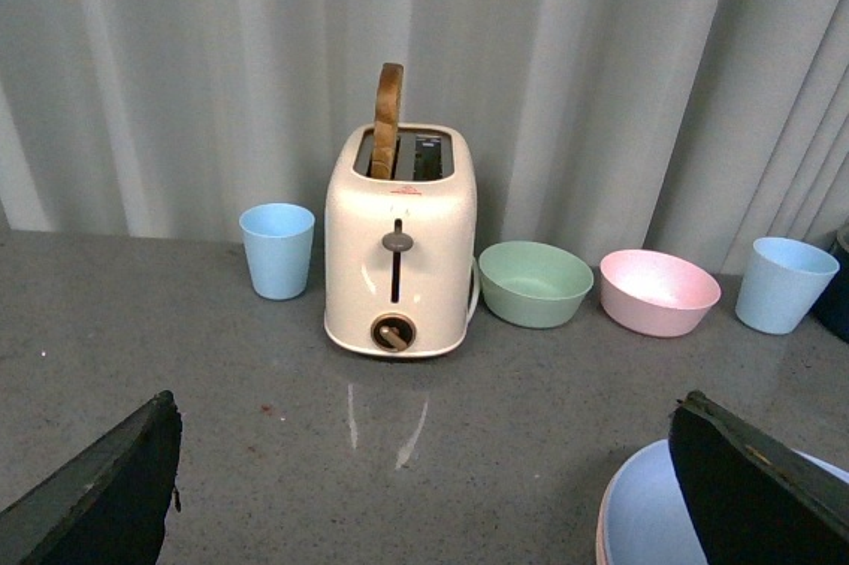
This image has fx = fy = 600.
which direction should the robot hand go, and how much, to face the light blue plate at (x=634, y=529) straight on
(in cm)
Right by 16.4 cm, down by 26.1 cm

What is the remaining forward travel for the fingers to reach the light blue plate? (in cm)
About 17.8 cm

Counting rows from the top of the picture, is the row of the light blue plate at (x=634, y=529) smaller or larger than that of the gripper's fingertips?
Larger

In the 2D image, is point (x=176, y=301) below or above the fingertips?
Above

